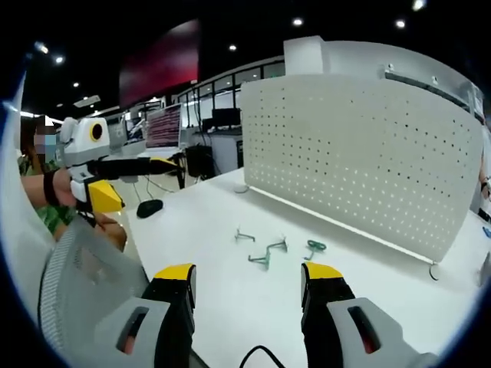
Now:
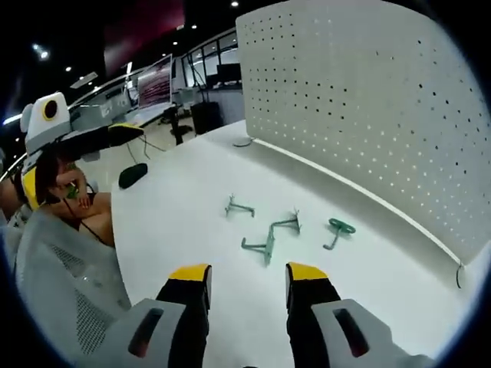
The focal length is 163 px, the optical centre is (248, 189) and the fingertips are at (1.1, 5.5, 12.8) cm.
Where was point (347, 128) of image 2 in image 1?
[330, 172]
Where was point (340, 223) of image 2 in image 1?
[315, 243]
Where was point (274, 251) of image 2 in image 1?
[270, 263]
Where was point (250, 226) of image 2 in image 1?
[253, 247]
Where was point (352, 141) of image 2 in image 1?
[333, 181]
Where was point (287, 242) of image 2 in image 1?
[279, 257]
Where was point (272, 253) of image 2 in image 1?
[269, 264]
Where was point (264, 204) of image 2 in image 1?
[261, 233]
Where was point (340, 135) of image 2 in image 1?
[320, 179]
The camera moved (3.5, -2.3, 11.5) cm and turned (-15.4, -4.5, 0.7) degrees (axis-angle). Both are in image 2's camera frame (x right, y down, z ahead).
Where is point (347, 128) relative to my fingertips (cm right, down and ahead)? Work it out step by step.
Same point in image 1: (330, 172)
Lens distortion: too large to triangulate
Depth: about 23.1 cm
Right of the camera: about 17.5 cm
Down from the camera: about -10.8 cm
Offset = (right, down, depth) - fingertips = (17.5, -10.8, 23.1) - (1.1, 5.5, 12.8) = (16.4, -16.3, 10.3) cm
Between the fingers? no
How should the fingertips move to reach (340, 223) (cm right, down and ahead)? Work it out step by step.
Same point in image 1: (315, 243)
Lens distortion: too large to triangulate
Depth: about 20.3 cm
Right of the camera: about 13.2 cm
Down from the camera: about 4.8 cm
Offset = (right, down, depth) - fingertips = (13.2, 4.8, 20.3) - (1.1, 5.5, 12.8) = (12.1, -0.7, 7.5) cm
Between the fingers? no
